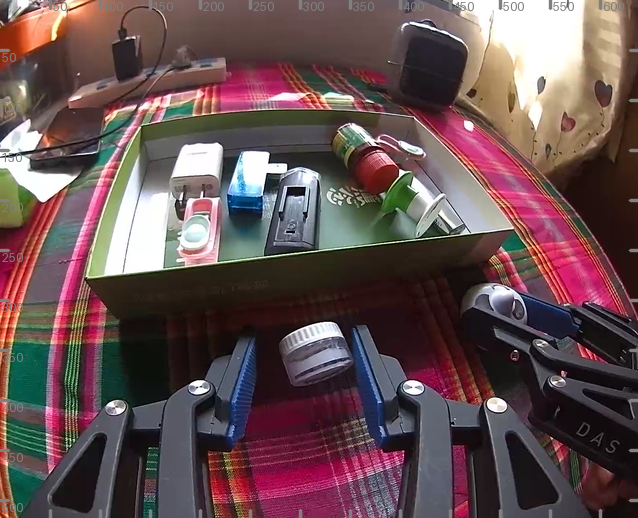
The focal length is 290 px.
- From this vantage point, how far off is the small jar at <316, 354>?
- Roughly 0.105 m.
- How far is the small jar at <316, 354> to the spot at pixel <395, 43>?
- Roughly 0.420 m.
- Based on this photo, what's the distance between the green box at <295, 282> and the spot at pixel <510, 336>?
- Roughly 0.106 m.
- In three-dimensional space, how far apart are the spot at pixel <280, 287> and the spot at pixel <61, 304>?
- Roughly 0.132 m.
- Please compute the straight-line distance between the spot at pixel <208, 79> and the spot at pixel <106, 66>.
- Roughly 0.294 m.
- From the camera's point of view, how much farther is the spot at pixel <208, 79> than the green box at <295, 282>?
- Roughly 0.198 m.
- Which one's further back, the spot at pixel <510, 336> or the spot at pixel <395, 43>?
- The spot at pixel <395, 43>.
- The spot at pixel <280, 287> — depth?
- Roughly 0.129 m.
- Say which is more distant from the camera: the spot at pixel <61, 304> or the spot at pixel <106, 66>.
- The spot at pixel <106, 66>.
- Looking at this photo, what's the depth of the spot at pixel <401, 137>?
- Roughly 0.252 m.
